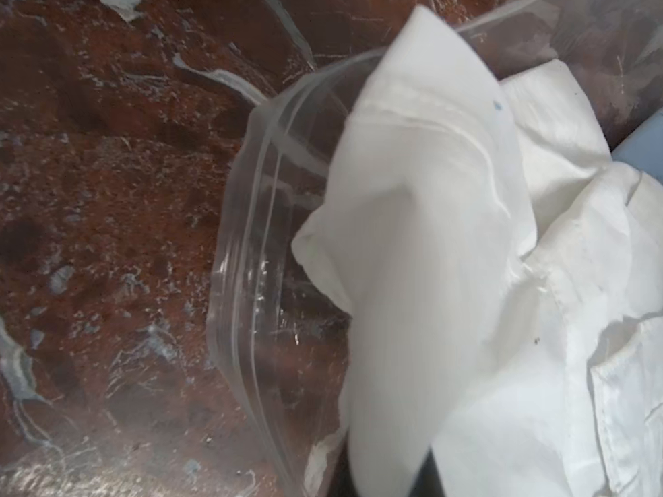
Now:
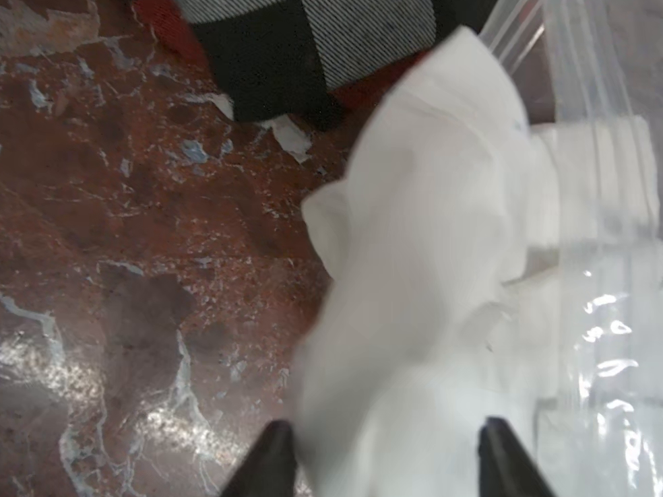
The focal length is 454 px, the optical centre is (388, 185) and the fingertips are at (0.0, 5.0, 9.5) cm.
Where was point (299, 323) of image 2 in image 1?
[145, 219]
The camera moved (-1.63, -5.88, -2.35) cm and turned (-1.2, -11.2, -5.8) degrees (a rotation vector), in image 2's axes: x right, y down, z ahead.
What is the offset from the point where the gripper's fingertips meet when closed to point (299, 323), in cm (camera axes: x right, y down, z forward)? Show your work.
Same point in image 1: (145, 219)
Lens distortion: small
Without the rotation = (145, 219) rotated by (1.2, 11.2, 5.8) degrees = (248, 189)
Disparity in y = 189 − 323 = -134 px
Pixels from centre = 189 − 185 = 4 px
Depth = (focal length × move down − pixels from centre × move ahead) / disparity = (454 × (-5.88) − 4 × (-2.35)) / (-134) = (-2669.52 − (-9.4)) / (-134) = -2660.12 / (-134) = 19.9 cm
Right of the camera ≈ -3.9 cm
Down from the camera ≈ 5.7 cm
Offset = (right, down, depth) − fingertips = (-3.9, 5.7, 19.9) − (0.0, 5.0, 9.5) = (-3.9, 0.7, 10.4) cm
If I closed now, would that point be between the fingertips? no
